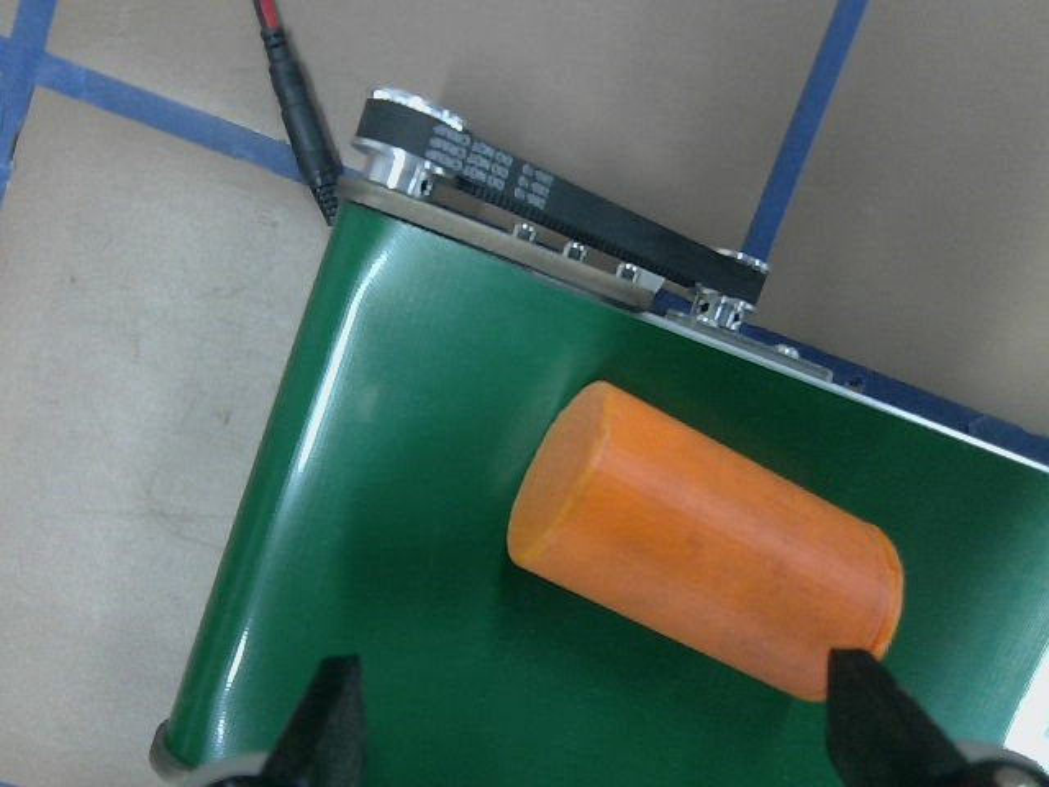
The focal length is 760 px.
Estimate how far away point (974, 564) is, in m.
0.213
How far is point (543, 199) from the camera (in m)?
0.193
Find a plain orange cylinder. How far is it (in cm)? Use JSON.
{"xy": [643, 515], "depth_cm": 15.7}
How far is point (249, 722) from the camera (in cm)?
19.3
